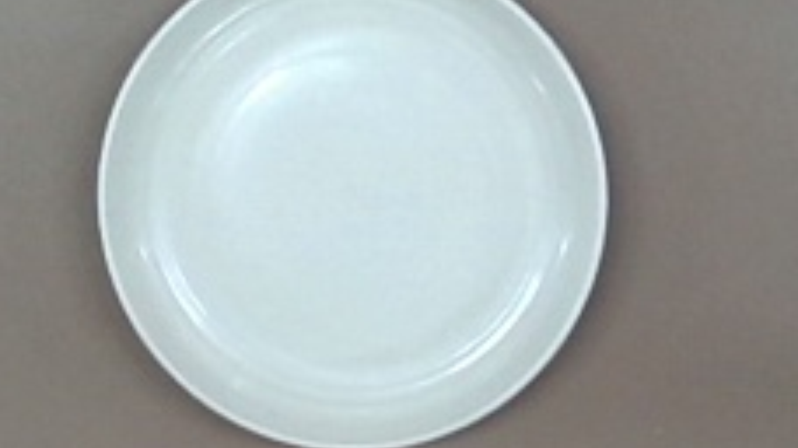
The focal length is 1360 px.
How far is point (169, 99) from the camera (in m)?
0.532
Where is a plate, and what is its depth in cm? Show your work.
Location: (355, 169)
Endpoints: (99, 197), (603, 197)
Size in pixels = 603 − 99 = 504 px
Physical size ≈ 19.7 cm
Distance from the camera = focal length × physical size ÷ size in pixels = 1360 × 19.7 ÷ 504 = 53.2 cm
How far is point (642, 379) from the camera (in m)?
0.566
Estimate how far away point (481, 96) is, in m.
0.539
